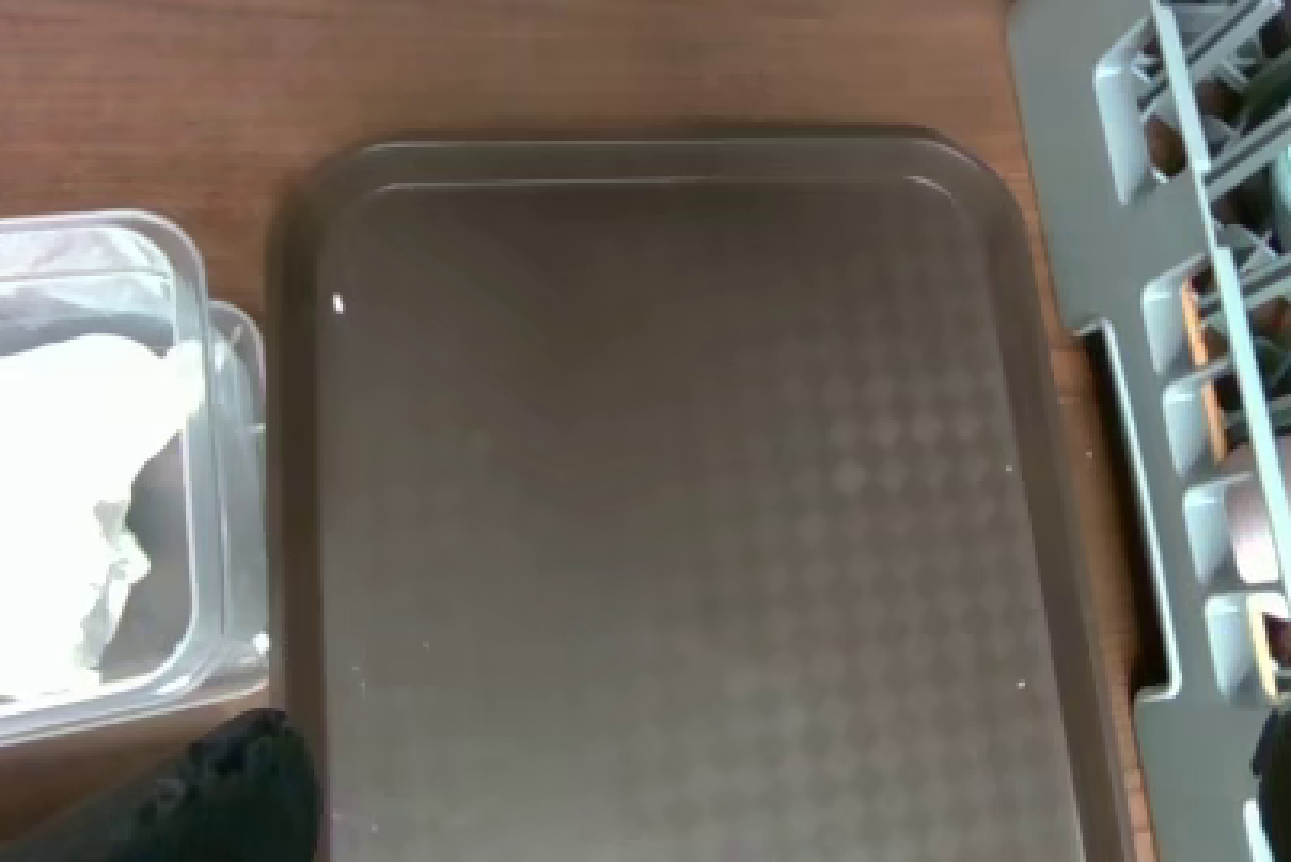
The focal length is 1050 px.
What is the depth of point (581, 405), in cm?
39.9
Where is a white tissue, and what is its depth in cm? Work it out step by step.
Location: (56, 418)
Edge pixels: (21, 697), (51, 346)
Apparent size = √((51 - 21)² + (697 - 346)²) = 352 px
Physical size ≈ 10.8 cm
Distance from the camera = focal length × physical size / apparent size = 1050 × 10.8 / 352 = 32.2 cm
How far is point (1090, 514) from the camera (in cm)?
43.4
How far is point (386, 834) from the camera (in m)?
0.349
